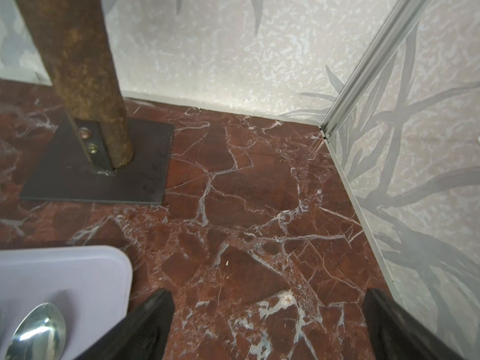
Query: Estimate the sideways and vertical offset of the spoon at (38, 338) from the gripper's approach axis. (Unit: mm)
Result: left 200, down 103
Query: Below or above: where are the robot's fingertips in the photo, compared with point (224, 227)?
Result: below
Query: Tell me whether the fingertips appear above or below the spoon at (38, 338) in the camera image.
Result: above
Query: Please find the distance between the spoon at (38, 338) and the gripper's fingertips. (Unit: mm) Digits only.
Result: 228
